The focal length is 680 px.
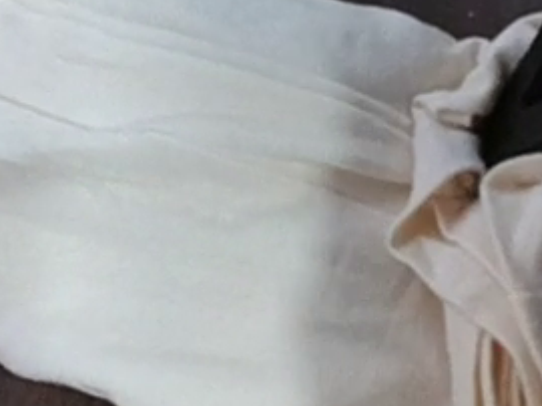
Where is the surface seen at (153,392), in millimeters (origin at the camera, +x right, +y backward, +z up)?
(-23, -122, -35)

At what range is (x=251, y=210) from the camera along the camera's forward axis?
12.6 centimetres

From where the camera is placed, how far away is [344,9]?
0.462 feet

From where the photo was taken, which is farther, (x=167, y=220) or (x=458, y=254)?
(x=167, y=220)

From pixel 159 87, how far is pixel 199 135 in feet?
0.048

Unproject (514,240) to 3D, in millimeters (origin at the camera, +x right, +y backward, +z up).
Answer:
(37, -98, -6)

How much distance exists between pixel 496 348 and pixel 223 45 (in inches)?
3.18

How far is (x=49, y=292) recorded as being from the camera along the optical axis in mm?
128

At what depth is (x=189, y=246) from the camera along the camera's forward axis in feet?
0.416

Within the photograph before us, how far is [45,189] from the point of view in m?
0.131

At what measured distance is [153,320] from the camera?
124 millimetres

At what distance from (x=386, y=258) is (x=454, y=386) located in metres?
0.027

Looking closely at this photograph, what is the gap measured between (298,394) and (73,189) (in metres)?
0.058

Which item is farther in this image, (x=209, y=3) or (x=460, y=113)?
(x=209, y=3)

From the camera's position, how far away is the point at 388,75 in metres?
0.134

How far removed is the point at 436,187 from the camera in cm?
11.2

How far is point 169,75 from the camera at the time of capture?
5.31 inches

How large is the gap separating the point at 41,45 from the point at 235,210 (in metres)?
0.058

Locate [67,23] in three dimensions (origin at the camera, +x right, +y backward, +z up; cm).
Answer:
(-4.6, -14.2, 3.9)

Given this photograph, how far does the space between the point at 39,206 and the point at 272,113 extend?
0.050 meters
